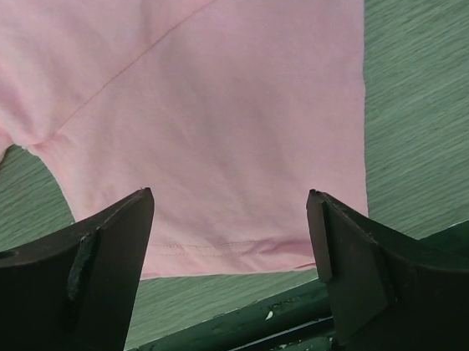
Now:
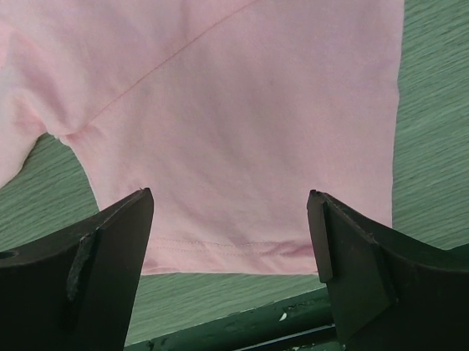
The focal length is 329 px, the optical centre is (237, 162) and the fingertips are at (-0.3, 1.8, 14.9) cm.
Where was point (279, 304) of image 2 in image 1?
[264, 303]
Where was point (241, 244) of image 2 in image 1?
[219, 245]
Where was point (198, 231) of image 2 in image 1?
[176, 234]
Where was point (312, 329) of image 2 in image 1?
[298, 326]
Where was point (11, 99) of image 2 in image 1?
out of view
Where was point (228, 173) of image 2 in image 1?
[202, 174]
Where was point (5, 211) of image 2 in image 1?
out of view
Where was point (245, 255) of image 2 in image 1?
[224, 255]
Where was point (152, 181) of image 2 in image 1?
[126, 187]
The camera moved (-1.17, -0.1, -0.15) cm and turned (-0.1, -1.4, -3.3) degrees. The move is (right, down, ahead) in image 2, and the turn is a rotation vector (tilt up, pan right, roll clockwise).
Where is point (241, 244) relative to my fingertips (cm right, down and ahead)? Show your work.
Match in image 1: (219, 245)
Lens distortion: small
With the camera's turn undone = (219, 245) rotated by (0.1, 1.4, 3.3) degrees = (222, 243)
Disparity in x = 222 − 241 = -19 px
Pixels from centre = 222 − 237 = -15 px
Depth = (focal length × move right − pixels from centre × move ahead) / disparity = (329 × (-1.17) − (-15) × (-0.15)) / (-19) = (-384.93 − 2.25) / (-19) = -387.18 / (-19) = 20.4 cm
Right of the camera = (x − centre x) × depth / focal length = (241 − 237) × 20.4 / 329 = 0.2 cm
Down from the camera = (y − centre y) × depth / focal length = (244 − 162) × 20.4 / 329 = 5.1 cm
From the fingertips = (right, down, depth) − fingertips = (0.2, 5.1, 20.4) − (-0.3, 1.8, 14.9) = (0.5, 3.3, 5.5) cm
If I closed now, would that point be between the fingertips? no
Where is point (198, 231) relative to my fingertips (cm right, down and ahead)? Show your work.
Match in image 1: (176, 234)
Lens distortion: small
With the camera's turn undone = (176, 234) rotated by (0.1, 1.4, 3.3) degrees = (180, 230)
Disparity in x = 180 − 198 = -18 px
Pixels from centre = 180 − 237 = -57 px
Depth = (focal length × move right − pixels from centre × move ahead) / disparity = (329 × (-1.17) − (-57) × (-0.15)) / (-18) = (-384.93 − 8.55) / (-18) = -393.48 / (-18) = 21.9 cm
Right of the camera = (x − centre x) × depth / focal length = (198 − 237) × 21.9 / 329 = -2.6 cm
Down from the camera = (y − centre y) × depth / focal length = (231 − 162) × 21.9 / 329 = 4.6 cm
From the fingertips = (right, down, depth) − fingertips = (-2.6, 4.6, 21.9) − (-0.3, 1.8, 14.9) = (-2.3, 2.8, 7.0) cm
If I closed now, would that point be between the fingertips? no
